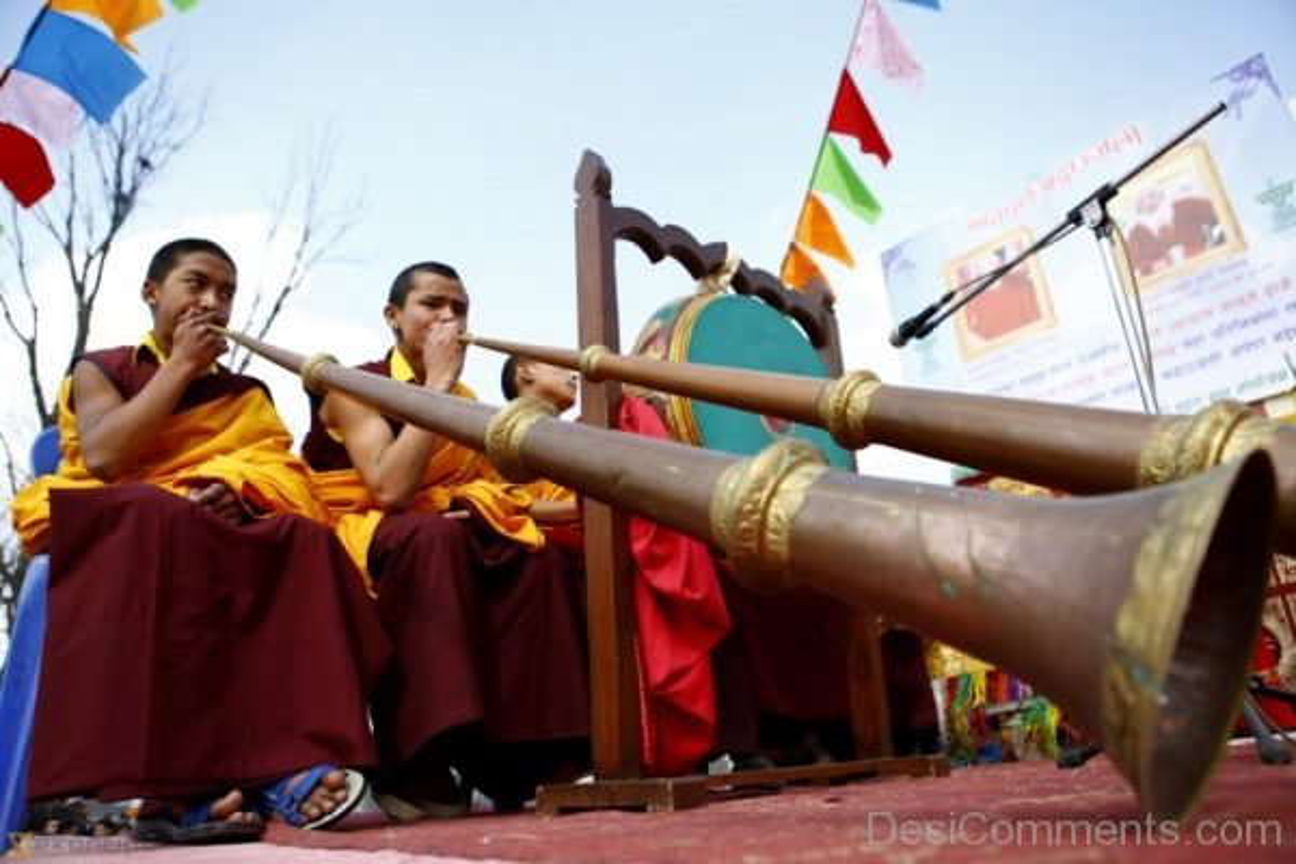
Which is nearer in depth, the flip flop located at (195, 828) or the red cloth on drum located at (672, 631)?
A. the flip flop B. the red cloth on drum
A. the flip flop
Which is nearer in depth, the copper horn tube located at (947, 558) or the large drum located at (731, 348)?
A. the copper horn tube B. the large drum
A. the copper horn tube
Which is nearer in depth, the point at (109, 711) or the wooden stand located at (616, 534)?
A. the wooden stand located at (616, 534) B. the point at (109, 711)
B. the point at (109, 711)
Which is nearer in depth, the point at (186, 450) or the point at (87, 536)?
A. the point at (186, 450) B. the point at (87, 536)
B. the point at (87, 536)
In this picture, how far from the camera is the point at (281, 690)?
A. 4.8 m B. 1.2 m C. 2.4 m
C. 2.4 m
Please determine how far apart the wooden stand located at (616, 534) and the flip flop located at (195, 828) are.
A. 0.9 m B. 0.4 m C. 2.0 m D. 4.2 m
A. 0.9 m
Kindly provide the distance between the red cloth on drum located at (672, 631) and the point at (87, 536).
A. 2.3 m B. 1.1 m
B. 1.1 m
